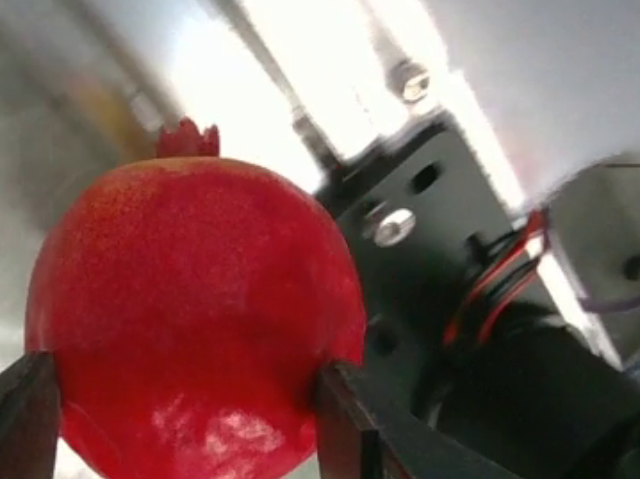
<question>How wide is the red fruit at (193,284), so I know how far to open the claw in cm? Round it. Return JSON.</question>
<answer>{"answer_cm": 6}</answer>
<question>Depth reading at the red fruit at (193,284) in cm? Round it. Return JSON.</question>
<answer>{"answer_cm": 14}</answer>
